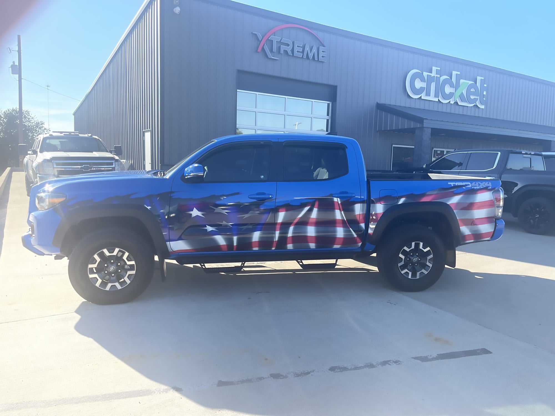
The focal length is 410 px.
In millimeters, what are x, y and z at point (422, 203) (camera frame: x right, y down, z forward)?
(1801, -57, 5059)

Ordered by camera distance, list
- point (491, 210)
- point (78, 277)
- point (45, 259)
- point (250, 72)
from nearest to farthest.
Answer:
1. point (78, 277)
2. point (491, 210)
3. point (45, 259)
4. point (250, 72)

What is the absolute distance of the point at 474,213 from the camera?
5270mm

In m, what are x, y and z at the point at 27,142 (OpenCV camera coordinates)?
(-28.21, -7.39, 45.78)

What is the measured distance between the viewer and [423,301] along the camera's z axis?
16.1ft

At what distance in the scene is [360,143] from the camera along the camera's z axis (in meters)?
15.7

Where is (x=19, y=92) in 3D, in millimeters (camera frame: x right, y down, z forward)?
(-19612, -8779, 30875)

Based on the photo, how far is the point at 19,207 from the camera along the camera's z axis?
35.9 feet

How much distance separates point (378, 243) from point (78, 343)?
3.53 m

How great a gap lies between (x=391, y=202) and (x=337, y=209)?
0.70 metres

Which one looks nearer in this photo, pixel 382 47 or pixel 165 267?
pixel 165 267

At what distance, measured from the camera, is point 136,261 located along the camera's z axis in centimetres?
447

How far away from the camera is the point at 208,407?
273 centimetres

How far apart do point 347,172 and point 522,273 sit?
3426mm

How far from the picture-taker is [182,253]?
4.61m

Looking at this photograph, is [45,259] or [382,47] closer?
[45,259]

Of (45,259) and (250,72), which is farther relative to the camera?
(250,72)

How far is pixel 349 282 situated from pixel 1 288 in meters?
4.43

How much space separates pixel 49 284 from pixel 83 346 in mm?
2020

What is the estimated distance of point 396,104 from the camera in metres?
16.6

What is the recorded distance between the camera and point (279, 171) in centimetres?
481

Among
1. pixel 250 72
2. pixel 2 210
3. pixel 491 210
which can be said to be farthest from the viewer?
pixel 250 72

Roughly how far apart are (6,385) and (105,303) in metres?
1.52
